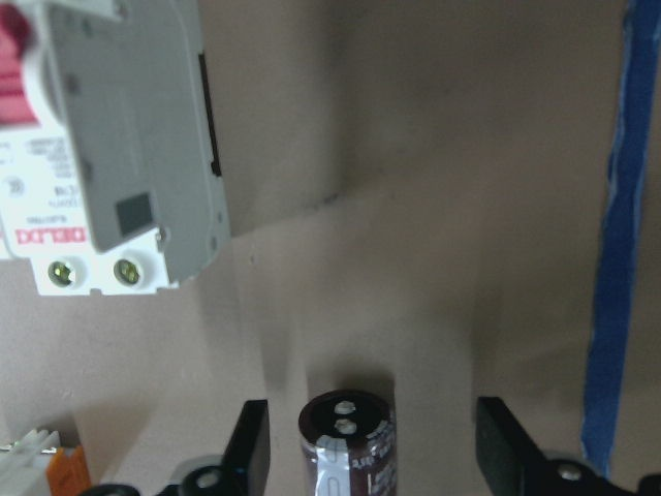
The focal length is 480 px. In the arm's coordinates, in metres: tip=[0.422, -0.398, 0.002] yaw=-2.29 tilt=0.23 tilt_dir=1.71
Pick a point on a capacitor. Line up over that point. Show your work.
Capacitor: pixel (348, 447)
Going straight down, the gripper lands at: (370, 421)
Offset right in the picture ≈ -0.005 m
Offset up in the picture ≈ 0.005 m, after correcting for the viewing angle (in raw pixels, the point is below the landing spot)
Picture right, in the arm's axes = (cos(yaw), sin(yaw)) = (cos(-2.29), sin(-2.29)) = (-0.659, -0.752)
Picture up, in the arm's axes = (-sin(yaw), cos(yaw)) = (0.752, -0.659)
Move = offset right × picture right + offset up × picture up = -0.005 × (-0.659, -0.752) + 0.005 × (0.752, -0.659) = (0.007, 0.000) m
Goal = tip + move = (0.422, -0.398) + (0.007, 0.000) = (0.429, -0.398) m
Distance to move = √(0.007² + 0.000²) = 0.007 m
Lined up before the move (within 0.02 m)? 0.007 < 0.02, so yes
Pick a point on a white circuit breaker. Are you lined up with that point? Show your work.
White circuit breaker: pixel (115, 145)
Going straight down, the gripper lands at: (370, 421)
Offset right in the picture ≈ -0.048 m
Offset up in the picture ≈ 0.094 m
Picture right, in the arm's axes = (cos(yaw), sin(yaw)) = (cos(-2.29), sin(-2.29)) = (-0.659, -0.752)
Picture up, in the arm's axes = (-sin(yaw), cos(yaw)) = (0.752, -0.659)
Move = offset right × picture right + offset up × picture up = -0.048 × (-0.659, -0.752) + 0.094 × (0.752, -0.659) = (0.102, -0.026) m
Goal = tip + move = (0.422, -0.398) + (0.102, -0.026) = (0.524, -0.424) m
Distance to move = √(0.102² + (-0.026)²) = 0.105 m
Lined up (within 0.02 m)? 0.105 ≥ 0.02, so no
